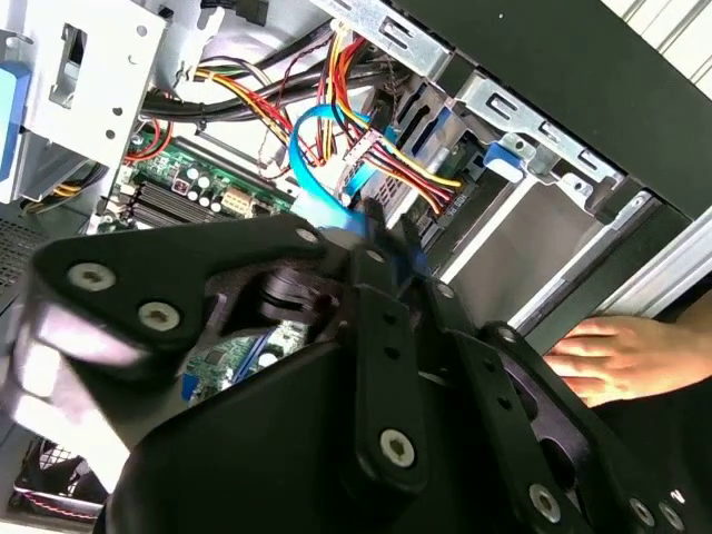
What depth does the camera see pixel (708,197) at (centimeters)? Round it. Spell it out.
Eighteen centimetres
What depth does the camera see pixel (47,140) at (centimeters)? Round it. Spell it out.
Eighteen centimetres
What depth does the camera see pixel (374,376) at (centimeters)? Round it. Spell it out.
Eight centimetres
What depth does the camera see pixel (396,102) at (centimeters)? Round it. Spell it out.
Twenty-eight centimetres
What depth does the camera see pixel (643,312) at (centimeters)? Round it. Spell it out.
Forty-six centimetres
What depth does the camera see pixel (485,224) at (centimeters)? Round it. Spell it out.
Twenty-one centimetres
